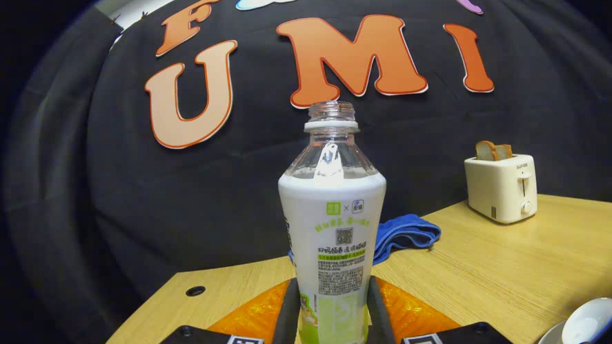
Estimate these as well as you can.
Question: How much distance separates the camera from point (190, 312)?
(a) 21.4 in
(b) 39.8 in
(c) 11.5 in
Answer: (c)

Question: how about point (150, 121), is it farther than 40 in from the camera
(a) No
(b) Yes
Answer: (a)

Question: Does the bottle located at (332, 238) sit beyond the 2 in mark from the camera?
(a) Yes
(b) No
Answer: (a)

Question: Tell me whether point (328, 285) is closer to the camera than point (218, 198).
(a) No
(b) Yes
Answer: (b)

